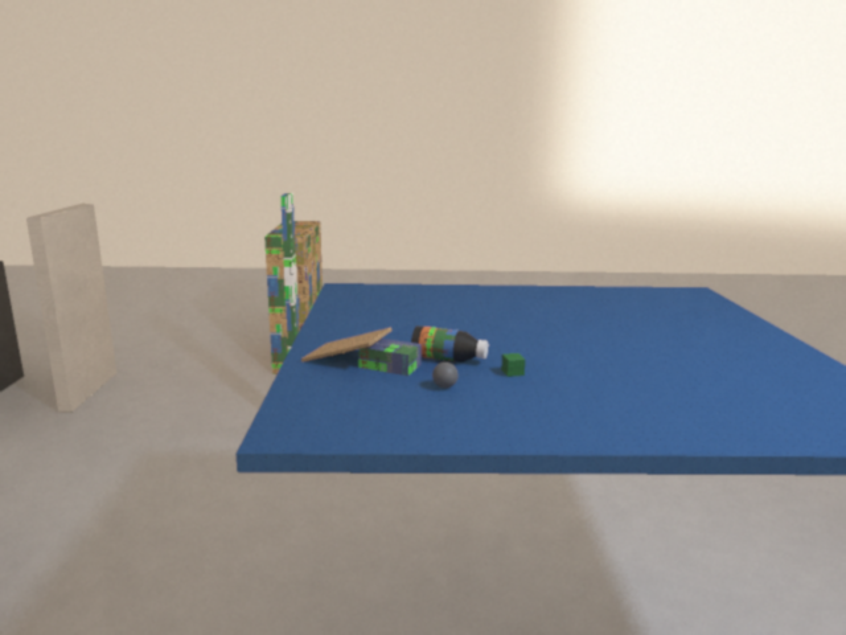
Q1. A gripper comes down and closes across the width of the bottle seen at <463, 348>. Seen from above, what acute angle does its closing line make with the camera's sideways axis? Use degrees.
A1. 72

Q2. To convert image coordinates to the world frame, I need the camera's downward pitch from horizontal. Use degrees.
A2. 17

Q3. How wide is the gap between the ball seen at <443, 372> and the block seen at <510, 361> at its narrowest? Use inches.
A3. 4

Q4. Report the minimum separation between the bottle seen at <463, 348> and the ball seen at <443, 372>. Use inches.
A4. 3

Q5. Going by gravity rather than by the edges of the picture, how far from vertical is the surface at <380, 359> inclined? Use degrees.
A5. 0

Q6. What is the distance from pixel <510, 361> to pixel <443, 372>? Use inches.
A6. 5

